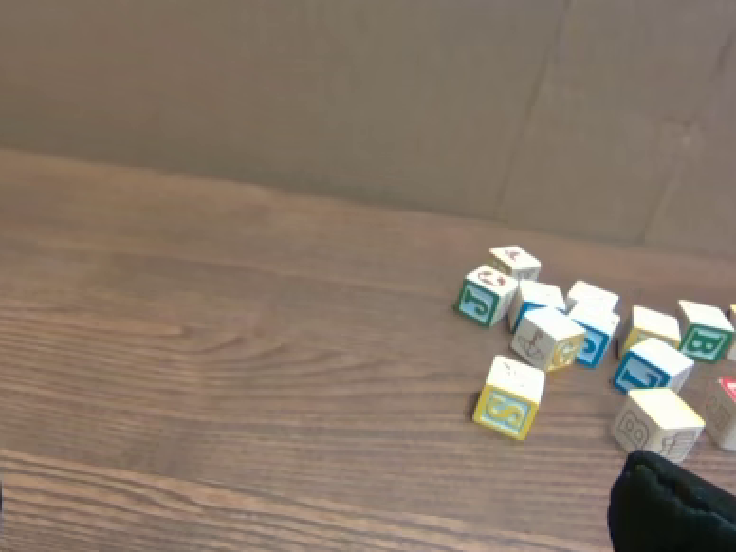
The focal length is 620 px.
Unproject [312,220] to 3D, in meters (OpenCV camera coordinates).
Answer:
(-0.053, -0.050, 0.559)

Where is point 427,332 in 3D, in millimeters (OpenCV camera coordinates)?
(40, 39, 439)

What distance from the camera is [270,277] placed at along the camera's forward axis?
46.2 centimetres

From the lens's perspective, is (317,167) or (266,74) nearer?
(266,74)

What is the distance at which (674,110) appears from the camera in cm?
58.7

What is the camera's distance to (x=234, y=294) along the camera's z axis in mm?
434

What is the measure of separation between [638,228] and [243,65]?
16.40 inches

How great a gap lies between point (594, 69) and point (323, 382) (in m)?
0.38

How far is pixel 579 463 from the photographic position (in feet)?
1.18

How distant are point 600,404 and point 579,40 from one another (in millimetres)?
320

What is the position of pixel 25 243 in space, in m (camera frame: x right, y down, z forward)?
(-0.261, -0.025, 0.438)

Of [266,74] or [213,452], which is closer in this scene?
[213,452]

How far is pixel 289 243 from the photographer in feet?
1.69

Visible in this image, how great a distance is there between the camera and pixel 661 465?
91mm

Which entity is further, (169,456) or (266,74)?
(266,74)

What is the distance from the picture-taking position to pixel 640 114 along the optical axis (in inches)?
23.16

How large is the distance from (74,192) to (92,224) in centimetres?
6.7

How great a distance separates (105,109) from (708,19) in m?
0.55

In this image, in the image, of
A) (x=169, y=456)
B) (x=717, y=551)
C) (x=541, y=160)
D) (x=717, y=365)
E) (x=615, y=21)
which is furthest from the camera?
(x=541, y=160)

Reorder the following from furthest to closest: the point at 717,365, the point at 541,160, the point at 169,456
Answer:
the point at 541,160
the point at 717,365
the point at 169,456

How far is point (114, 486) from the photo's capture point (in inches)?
10.96

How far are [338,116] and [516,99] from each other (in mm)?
162

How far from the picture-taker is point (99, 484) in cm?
27.7
